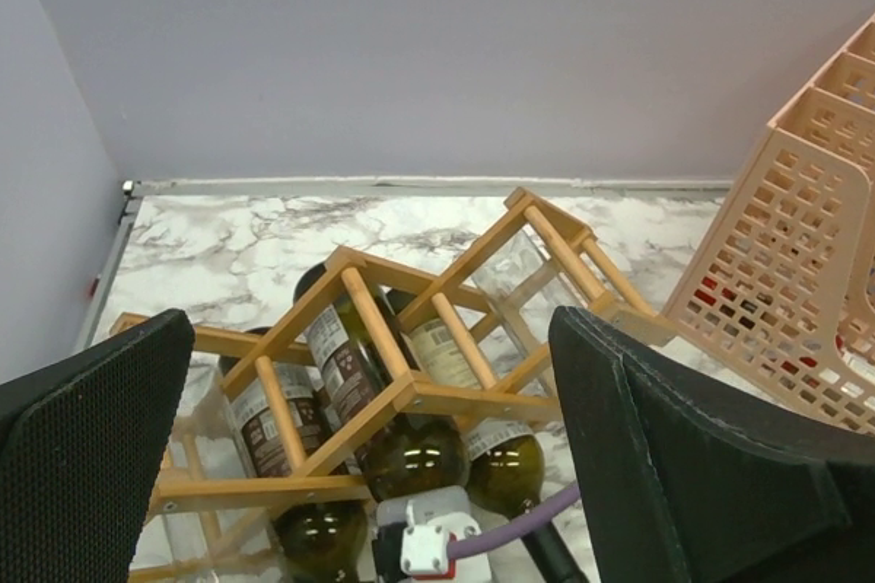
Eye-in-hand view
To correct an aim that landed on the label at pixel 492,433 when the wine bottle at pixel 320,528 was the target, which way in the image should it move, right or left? left
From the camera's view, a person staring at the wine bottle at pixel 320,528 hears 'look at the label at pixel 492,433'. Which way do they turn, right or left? right
